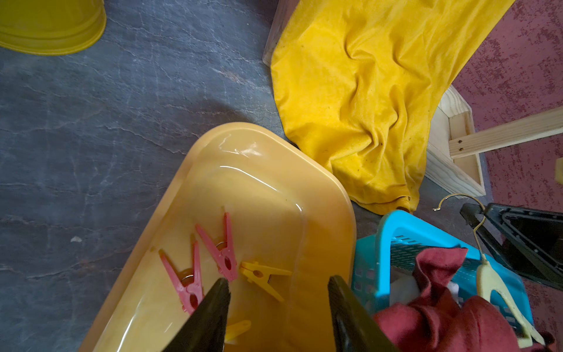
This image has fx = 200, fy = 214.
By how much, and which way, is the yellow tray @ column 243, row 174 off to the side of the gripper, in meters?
Left 0.038 meters
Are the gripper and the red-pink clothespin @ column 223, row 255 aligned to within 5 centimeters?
No
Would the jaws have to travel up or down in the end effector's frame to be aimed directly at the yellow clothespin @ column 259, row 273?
Down
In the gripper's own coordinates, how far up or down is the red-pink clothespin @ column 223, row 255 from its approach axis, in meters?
Down 0.053 meters
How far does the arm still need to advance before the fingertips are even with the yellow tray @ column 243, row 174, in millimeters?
Roughly 123 millimeters
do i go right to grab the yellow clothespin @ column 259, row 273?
No
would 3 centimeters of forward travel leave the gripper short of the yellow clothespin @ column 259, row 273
Yes
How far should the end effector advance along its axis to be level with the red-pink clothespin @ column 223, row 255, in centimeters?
Roughly 6.6 centimeters
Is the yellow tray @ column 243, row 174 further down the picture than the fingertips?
No
